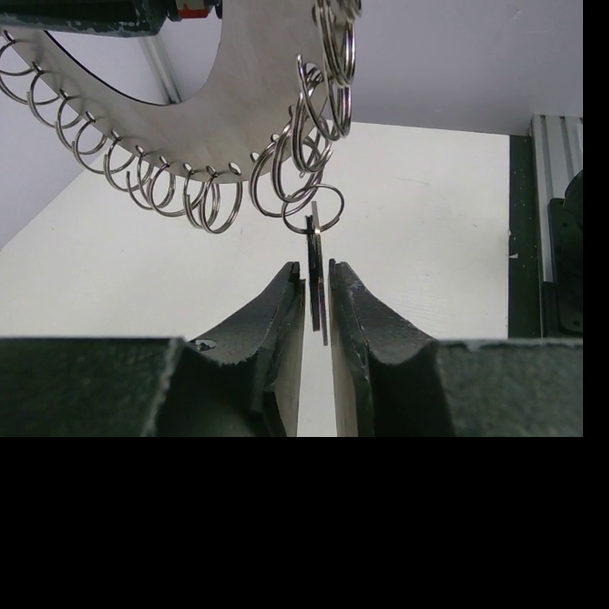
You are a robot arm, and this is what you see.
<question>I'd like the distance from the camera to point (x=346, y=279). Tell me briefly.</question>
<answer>Approximately 11.5 centimetres.</answer>
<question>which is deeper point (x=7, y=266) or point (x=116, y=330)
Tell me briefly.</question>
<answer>I think point (x=7, y=266).</answer>
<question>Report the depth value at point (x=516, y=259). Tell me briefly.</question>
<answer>Point (x=516, y=259) sits about 45.0 centimetres away.</answer>
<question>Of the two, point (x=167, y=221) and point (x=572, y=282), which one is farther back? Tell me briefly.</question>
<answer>Probably point (x=167, y=221).</answer>
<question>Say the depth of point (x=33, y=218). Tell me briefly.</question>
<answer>Point (x=33, y=218) sits about 66.3 centimetres away.</answer>
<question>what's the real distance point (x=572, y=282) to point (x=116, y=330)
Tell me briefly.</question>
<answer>Around 52.6 centimetres.</answer>
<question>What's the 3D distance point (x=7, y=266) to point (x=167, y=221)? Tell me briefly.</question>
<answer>Looks like 23.2 centimetres.</answer>
